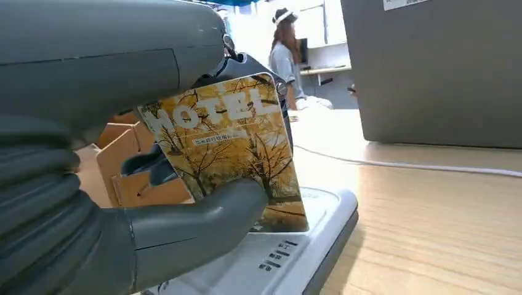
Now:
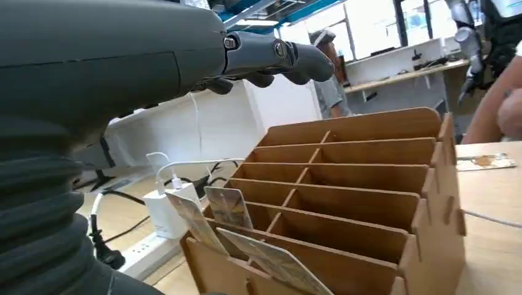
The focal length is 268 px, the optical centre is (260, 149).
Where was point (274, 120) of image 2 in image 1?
hidden
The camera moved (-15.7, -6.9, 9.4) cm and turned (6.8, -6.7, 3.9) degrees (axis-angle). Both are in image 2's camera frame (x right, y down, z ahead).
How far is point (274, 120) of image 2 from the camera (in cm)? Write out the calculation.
Match in image 1: hidden, so can't triangulate
Depth ≈ 53.9 cm
